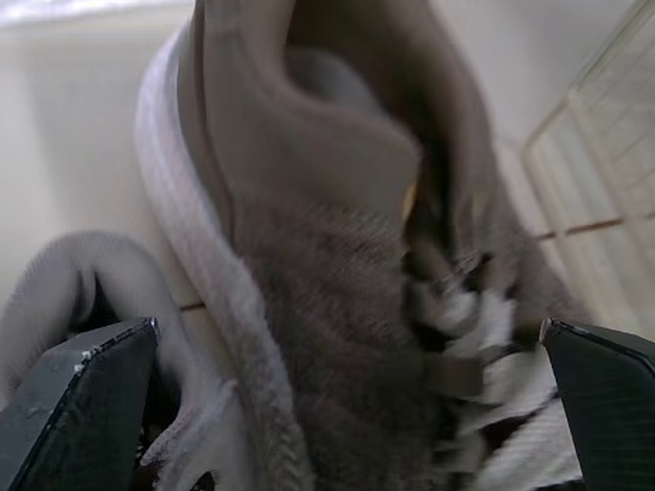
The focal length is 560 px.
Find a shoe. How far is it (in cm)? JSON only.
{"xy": [361, 261], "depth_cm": 12.5}
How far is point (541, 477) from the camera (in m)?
0.109
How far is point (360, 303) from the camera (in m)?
0.127
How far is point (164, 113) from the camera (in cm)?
16.5
